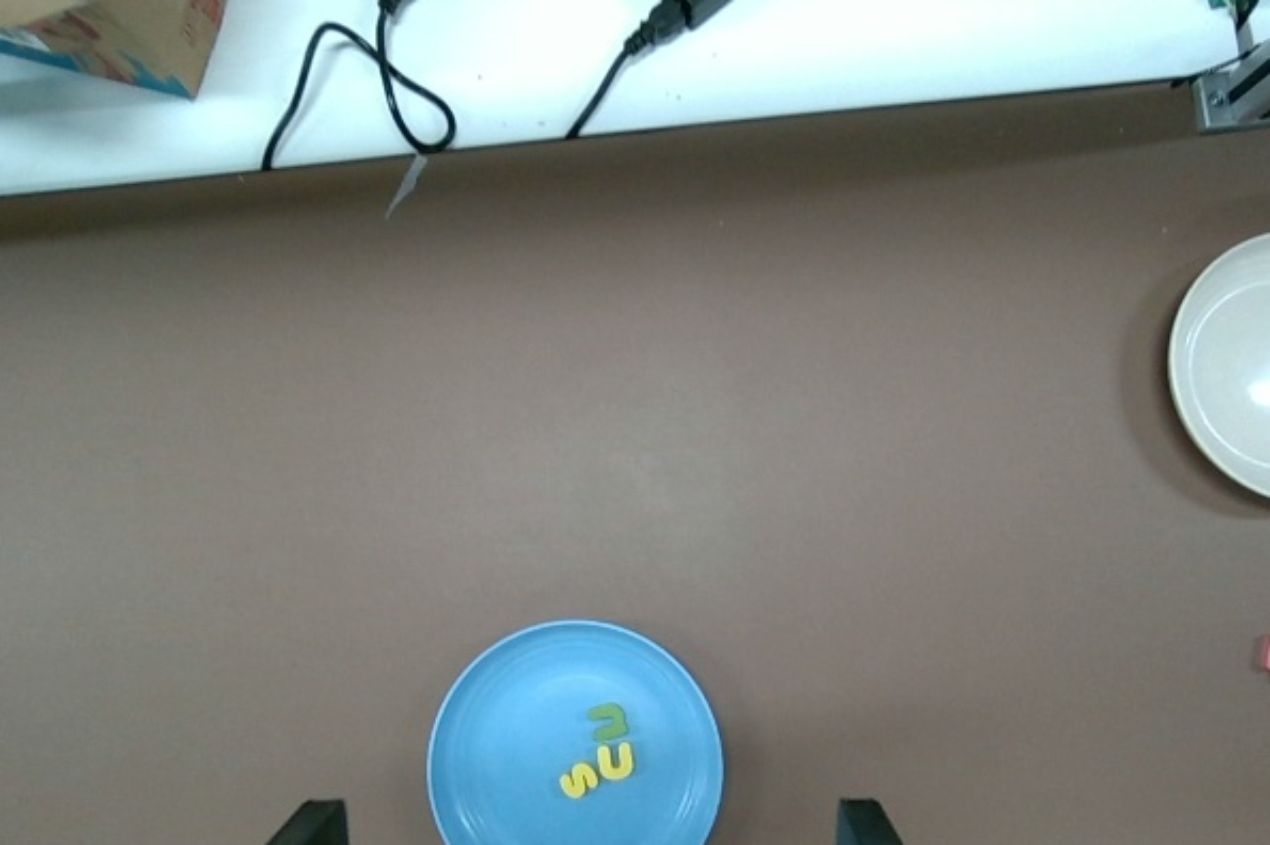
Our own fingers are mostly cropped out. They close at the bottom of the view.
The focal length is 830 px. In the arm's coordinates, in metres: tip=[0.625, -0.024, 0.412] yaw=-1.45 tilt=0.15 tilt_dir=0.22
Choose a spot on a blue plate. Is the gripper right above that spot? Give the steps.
Blue plate: pixel (577, 703)
Going straight down, the gripper lands at: (645, 630)
Offset right in the picture ≈ -0.047 m
Offset up in the picture ≈ -0.049 m
Picture right, in the arm's axes = (cos(yaw), sin(yaw)) = (cos(-1.45), sin(-1.45)) = (0.121, -0.993)
Picture up, in the arm's axes = (-sin(yaw), cos(yaw)) = (0.993, 0.121)
Move = offset right × picture right + offset up × picture up = -0.047 × (0.121, -0.993) + (-0.049) × (0.993, 0.121) = (-0.054, 0.041) m
Goal = tip + move = (0.625, -0.024) + (-0.054, 0.041) = (0.571, 0.017) m
Length of the move = √((-0.054)² + 0.041²) = 0.068 m
Lined up (within 0.02 m)? 0.068 ≥ 0.02, so no
